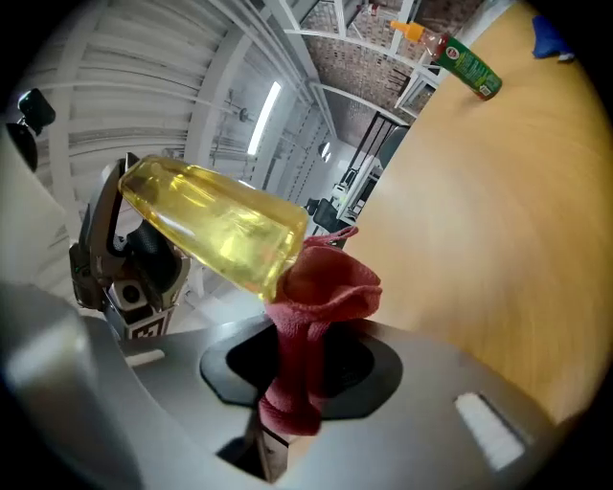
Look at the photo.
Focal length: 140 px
The point at (x=232, y=305) is at a depth of 3.64 meters.
The point at (x=188, y=311) appears at a camera distance of 2.89 meters.
Of the point at (x=199, y=137) and the point at (x=253, y=115), the one sitting further away is the point at (x=253, y=115).
A string stretched from the point at (x=332, y=116) to the point at (x=232, y=305) would measure 6.64 meters.
